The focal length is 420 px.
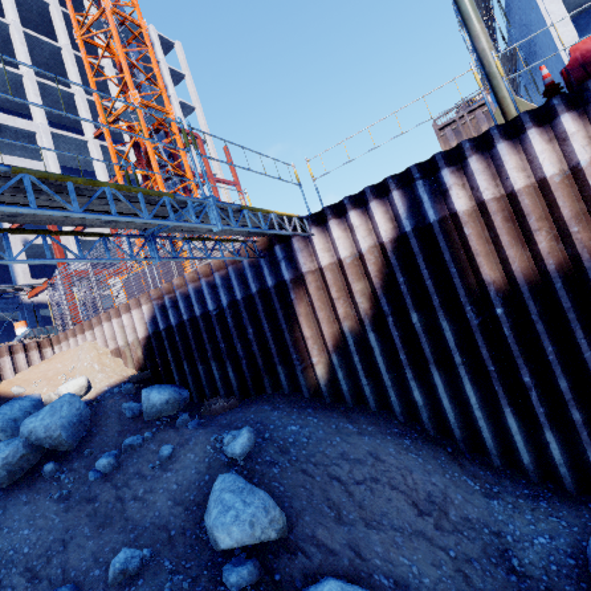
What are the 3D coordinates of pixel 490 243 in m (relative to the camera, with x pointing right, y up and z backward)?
(3.66, 1.01, -8.46)

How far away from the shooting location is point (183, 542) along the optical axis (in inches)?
275

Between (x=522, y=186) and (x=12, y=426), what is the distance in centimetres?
1274

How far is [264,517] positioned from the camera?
20.7 feet

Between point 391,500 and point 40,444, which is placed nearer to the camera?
point 391,500

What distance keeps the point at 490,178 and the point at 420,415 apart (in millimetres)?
4894

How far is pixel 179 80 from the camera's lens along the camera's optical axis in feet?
149

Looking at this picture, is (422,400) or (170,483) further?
(422,400)

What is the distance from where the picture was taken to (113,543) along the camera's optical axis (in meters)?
7.07

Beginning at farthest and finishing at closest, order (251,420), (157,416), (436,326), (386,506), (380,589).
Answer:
1. (157,416)
2. (251,420)
3. (436,326)
4. (386,506)
5. (380,589)

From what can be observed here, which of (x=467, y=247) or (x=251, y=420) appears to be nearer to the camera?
(x=467, y=247)

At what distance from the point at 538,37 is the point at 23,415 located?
26.5m

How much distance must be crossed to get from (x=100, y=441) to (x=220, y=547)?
501 centimetres

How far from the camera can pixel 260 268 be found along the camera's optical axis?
10.8 metres

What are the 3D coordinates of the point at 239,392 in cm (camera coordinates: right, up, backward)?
(-154, -258, -1124)

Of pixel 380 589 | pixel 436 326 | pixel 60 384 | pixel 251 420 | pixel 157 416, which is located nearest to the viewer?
pixel 380 589

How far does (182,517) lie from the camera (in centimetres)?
743

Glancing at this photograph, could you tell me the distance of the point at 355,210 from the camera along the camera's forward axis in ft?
31.0

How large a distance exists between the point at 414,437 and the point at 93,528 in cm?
640

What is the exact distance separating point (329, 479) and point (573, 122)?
24.7 ft

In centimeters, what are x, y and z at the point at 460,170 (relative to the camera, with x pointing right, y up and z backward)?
(316, 245, -857)

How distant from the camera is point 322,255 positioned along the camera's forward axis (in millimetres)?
9840

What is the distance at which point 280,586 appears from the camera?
20.3 feet
